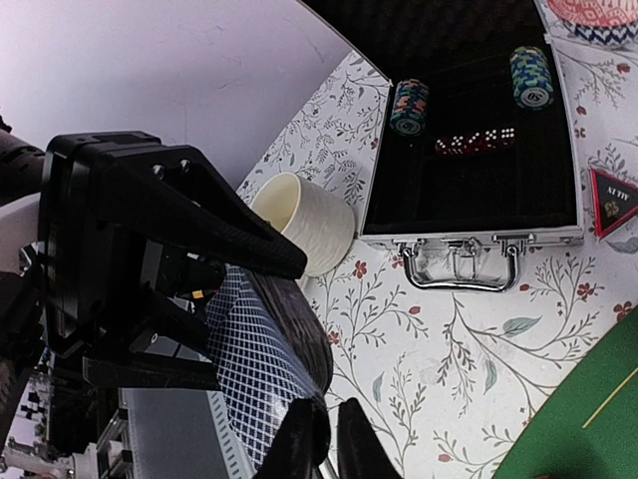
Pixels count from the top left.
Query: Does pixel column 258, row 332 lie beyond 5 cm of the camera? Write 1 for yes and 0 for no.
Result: 1
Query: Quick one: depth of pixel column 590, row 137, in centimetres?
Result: Around 22 cm.
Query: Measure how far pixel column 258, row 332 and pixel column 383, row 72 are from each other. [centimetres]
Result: Around 36 cm.
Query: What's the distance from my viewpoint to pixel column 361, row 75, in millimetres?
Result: Around 495 mm.
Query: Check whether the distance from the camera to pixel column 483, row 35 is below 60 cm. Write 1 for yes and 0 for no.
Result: 1
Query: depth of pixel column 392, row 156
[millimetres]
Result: Around 353 mm.
